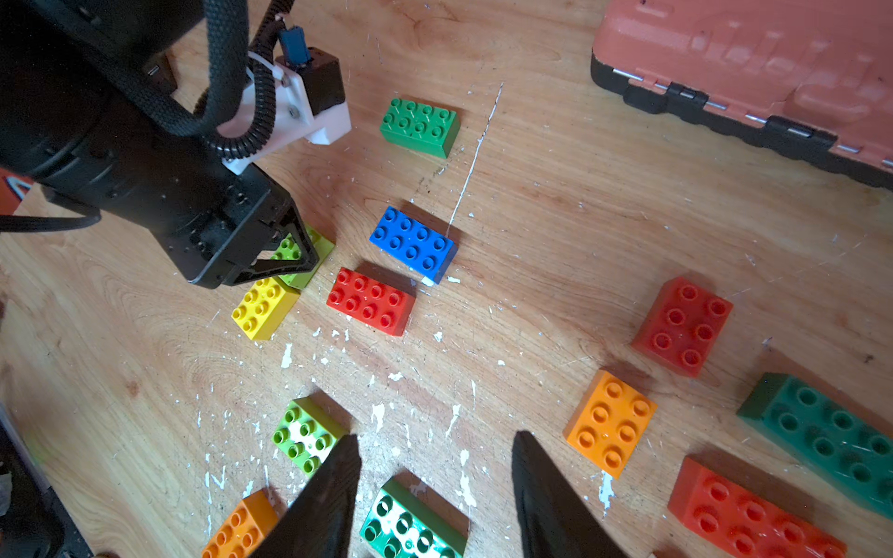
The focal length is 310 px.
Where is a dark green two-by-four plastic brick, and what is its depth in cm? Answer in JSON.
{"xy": [419, 126], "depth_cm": 26.6}
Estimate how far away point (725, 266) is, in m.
0.207
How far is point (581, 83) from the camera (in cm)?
26.0
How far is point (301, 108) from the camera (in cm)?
19.2
